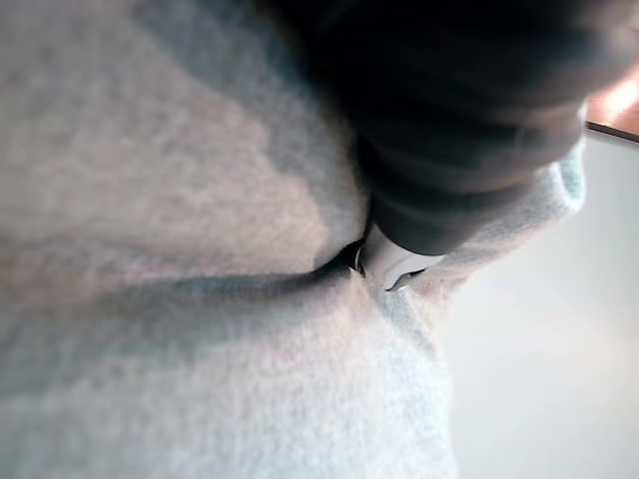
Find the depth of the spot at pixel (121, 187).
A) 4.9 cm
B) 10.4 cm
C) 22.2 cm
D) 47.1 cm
A
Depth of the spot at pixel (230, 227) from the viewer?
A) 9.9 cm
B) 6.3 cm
B
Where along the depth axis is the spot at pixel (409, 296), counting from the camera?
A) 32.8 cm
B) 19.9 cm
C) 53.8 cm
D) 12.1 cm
D
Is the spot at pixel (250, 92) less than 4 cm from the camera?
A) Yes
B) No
B
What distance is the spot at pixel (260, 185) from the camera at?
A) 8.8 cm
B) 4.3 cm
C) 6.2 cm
C
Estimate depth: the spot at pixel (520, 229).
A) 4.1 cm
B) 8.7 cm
B
